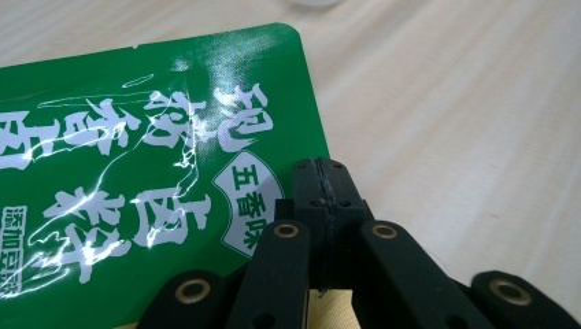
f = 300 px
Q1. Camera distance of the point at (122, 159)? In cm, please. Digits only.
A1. 9.4

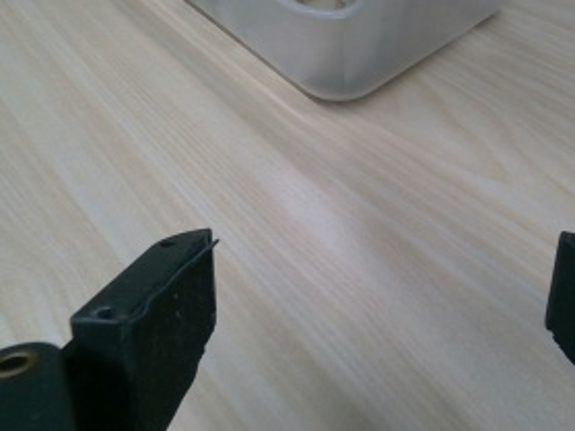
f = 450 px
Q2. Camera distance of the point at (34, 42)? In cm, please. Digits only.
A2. 25.3

